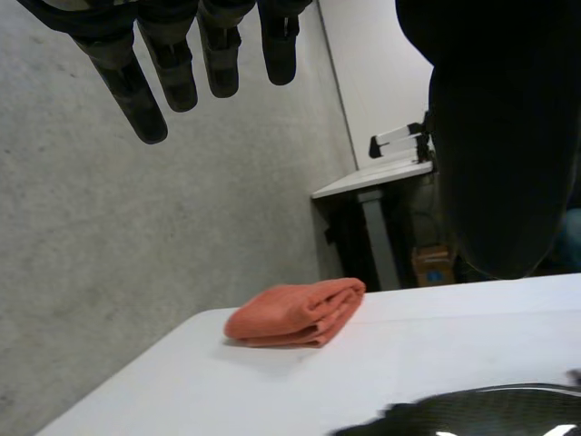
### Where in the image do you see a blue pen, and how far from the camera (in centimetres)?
There isn't a blue pen in this view.

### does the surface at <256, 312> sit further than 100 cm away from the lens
no

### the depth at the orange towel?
about 57.2 cm

